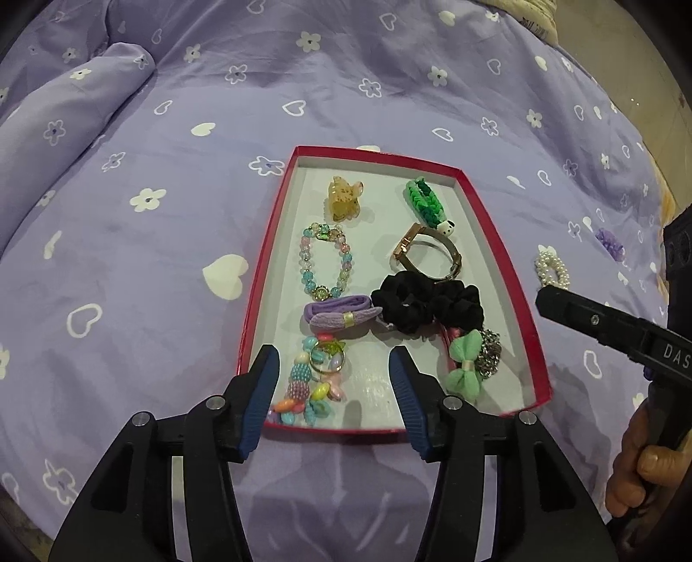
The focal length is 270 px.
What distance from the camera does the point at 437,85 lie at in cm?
36.6

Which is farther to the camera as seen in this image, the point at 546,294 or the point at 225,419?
the point at 546,294

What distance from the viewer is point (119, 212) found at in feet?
0.699

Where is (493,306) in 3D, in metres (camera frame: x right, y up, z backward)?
(0.143, -0.019, -0.209)

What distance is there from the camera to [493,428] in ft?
0.213

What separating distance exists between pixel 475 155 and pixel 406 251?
267 mm

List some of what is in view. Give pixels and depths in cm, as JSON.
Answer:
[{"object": "matt red cardboard tray", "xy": [498, 242], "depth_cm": 22.2}, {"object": "matt black cloth scrunchie", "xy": [426, 301], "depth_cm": 18.1}]

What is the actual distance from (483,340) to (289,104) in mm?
410

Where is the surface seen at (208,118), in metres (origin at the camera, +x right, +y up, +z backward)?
(-0.193, 0.254, -0.318)

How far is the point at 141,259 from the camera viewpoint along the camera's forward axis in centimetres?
19.0

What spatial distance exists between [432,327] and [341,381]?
0.264 ft

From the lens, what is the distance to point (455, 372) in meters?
0.153

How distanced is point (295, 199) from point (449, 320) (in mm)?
183

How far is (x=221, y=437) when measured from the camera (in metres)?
0.064

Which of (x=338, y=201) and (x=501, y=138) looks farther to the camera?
(x=501, y=138)

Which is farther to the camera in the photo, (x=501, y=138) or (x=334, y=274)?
(x=501, y=138)

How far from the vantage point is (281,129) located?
32.5 centimetres

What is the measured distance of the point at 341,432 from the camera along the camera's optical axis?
127mm
